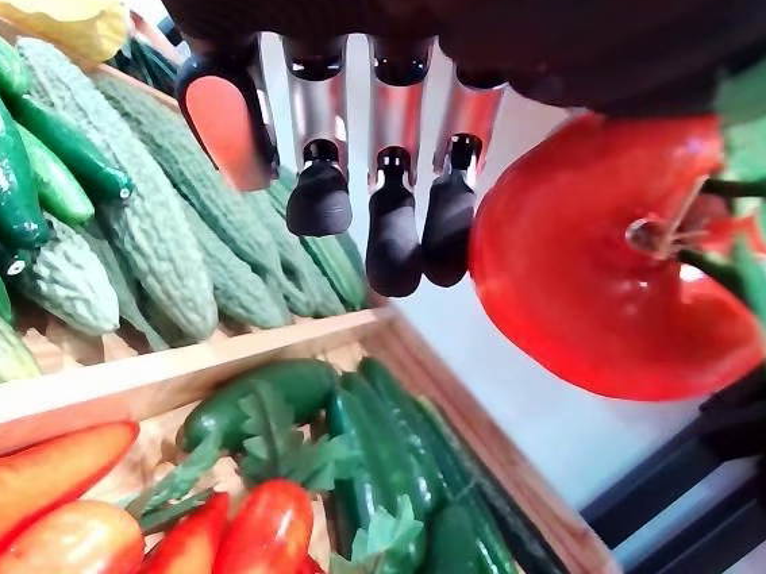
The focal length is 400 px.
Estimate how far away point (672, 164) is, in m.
0.066
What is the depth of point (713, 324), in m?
0.069
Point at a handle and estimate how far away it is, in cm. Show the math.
Position in the image: (393, 257)
Edges: (370, 222), (415, 222)
Span in the image = 415 - 370 = 45 px
Actual span ≈ 1.4 cm
Distance = focal length * actual span / span in the image = 400 * 1.4 / 45 = 12.4 cm
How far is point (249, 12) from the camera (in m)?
0.070
